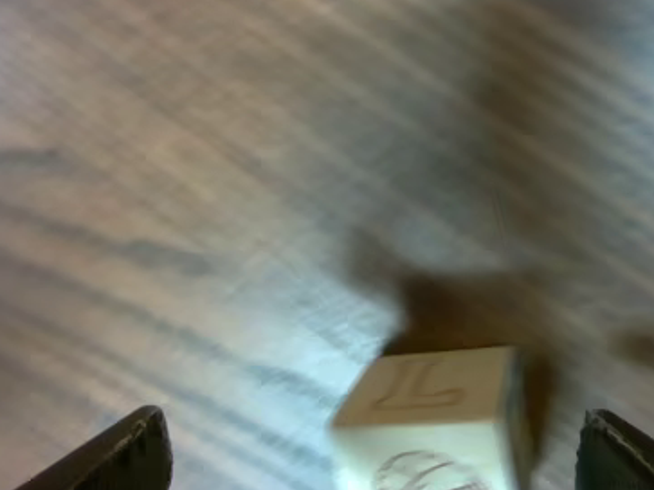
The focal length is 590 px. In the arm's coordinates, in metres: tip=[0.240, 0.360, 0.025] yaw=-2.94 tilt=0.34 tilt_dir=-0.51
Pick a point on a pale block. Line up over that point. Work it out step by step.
Pale block: at (431, 435)
Spot straight below the gripper: (375, 428)
Error right in the image: about 0.010 m
Error up in the image: about 0.001 m
Image right, in the arm's axes = (cos(yaw), sin(yaw)) = (cos(-2.94), sin(-2.94)) = (-0.980, -0.200)
Image up, in the arm's axes = (-sin(yaw), cos(yaw)) = (0.200, -0.980)
Move = error right * image right + error up * image up = 0.010 * (-0.980, -0.200) + 0.001 * (0.200, -0.980) = (-0.010, -0.003) m
Target = tip + move = (0.240, 0.360) + (-0.010, -0.003) = (0.230, 0.357) m
Length of the move = sqrt((-0.010)^2 + (-0.003)^2) = 0.010 m
Already lined up (within 0.02 m)? 0.010 < 0.02, so yes
